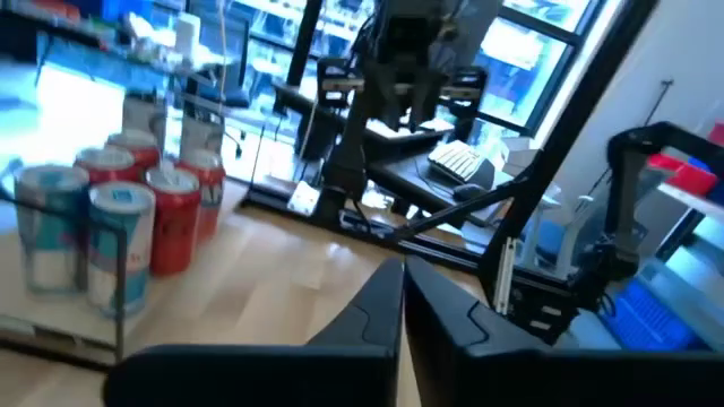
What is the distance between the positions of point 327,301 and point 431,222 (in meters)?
0.28

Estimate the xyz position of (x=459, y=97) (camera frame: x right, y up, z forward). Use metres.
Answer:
(0.107, 0.124, 0.413)

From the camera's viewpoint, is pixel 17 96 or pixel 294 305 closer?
pixel 294 305

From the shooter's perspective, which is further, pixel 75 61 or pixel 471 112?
pixel 75 61

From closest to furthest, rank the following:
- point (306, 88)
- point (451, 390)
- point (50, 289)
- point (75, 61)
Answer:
point (451, 390), point (50, 289), point (306, 88), point (75, 61)

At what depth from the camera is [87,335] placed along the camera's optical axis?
13.73 inches

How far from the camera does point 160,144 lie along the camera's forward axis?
51.4 centimetres

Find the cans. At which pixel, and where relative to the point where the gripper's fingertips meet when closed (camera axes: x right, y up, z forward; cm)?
[125,215], offset (-22.6, 1.2, 21.6)

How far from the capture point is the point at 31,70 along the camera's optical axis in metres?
3.16

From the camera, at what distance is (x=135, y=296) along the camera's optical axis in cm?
37.4

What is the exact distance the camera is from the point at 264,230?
67.9 cm

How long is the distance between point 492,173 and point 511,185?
0.63 meters

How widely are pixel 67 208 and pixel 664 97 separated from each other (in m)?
3.97

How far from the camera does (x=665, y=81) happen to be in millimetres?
2976

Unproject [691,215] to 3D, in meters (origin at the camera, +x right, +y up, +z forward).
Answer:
(2.346, -0.058, 2.601)

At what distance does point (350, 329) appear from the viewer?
63 mm

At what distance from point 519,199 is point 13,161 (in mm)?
2568

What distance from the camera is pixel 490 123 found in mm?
3652
